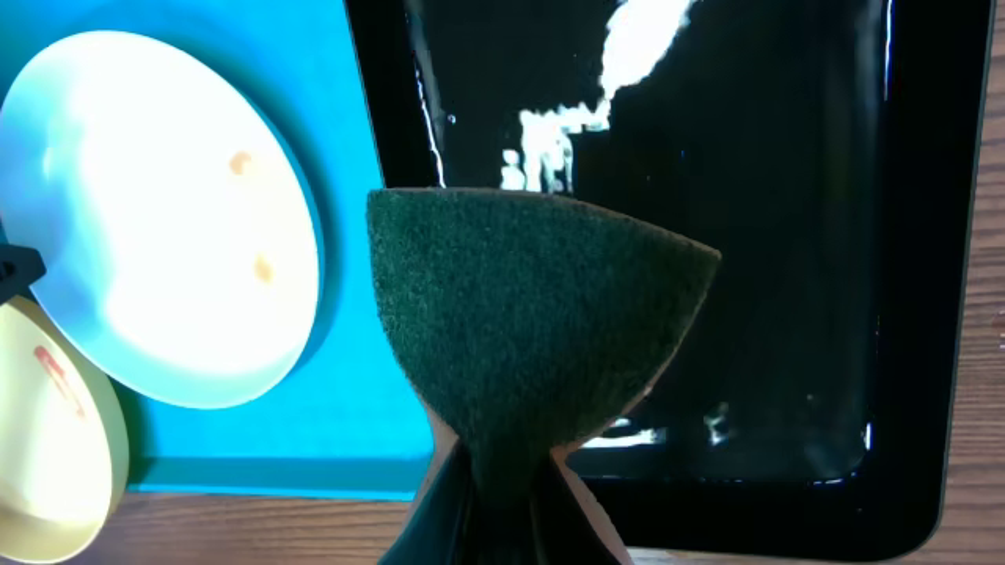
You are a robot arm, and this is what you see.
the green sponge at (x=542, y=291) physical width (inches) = 1.8
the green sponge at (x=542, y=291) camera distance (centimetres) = 7.6
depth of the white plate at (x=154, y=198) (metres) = 0.263
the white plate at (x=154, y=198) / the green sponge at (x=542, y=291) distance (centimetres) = 26.8
